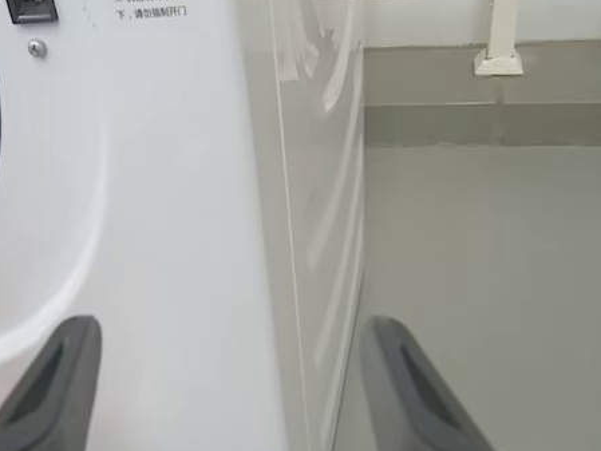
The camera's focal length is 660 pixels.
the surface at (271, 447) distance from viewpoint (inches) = 14.8
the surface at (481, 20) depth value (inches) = 43.0
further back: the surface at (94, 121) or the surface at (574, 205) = surface at (574, 205)
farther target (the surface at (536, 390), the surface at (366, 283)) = surface at (366, 283)
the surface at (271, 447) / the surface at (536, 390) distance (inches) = 14.2
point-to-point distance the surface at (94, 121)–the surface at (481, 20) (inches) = 36.8
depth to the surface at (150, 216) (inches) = 11.6
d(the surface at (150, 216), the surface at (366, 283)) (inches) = 20.3
